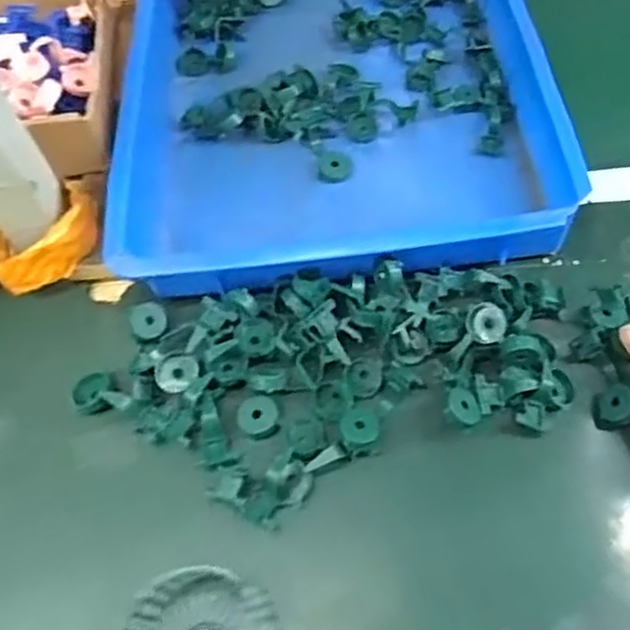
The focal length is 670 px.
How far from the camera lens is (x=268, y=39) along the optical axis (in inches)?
27.15

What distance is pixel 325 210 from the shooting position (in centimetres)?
58.7

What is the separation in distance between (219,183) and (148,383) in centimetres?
19.3

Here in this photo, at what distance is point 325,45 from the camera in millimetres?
680

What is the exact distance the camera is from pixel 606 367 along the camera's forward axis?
512 mm

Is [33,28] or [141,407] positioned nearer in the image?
[141,407]

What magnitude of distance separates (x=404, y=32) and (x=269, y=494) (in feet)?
1.523

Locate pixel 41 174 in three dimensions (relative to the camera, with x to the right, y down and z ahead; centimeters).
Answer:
(-19.9, -10.8, 53.1)

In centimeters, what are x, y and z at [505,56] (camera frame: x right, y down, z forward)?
(19.2, -26.1, 63.0)

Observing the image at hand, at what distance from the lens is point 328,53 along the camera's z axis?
67.7 centimetres

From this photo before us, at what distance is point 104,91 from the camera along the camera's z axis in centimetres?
58.3

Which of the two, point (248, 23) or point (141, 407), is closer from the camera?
point (141, 407)

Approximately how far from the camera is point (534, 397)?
19.19 inches

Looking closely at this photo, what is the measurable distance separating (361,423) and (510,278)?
16.6 cm

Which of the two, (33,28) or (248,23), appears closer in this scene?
(33,28)

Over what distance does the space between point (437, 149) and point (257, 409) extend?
28.2cm

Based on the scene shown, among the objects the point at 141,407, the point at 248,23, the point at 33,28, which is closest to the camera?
the point at 141,407

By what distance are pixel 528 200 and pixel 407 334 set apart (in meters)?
0.164

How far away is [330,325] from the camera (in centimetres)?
52.8

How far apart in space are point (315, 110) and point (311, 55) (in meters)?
0.100

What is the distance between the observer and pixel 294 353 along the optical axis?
518 mm

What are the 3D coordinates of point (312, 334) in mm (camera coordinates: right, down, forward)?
(1, 12, 529)

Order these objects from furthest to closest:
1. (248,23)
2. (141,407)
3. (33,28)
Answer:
1. (248,23)
2. (33,28)
3. (141,407)
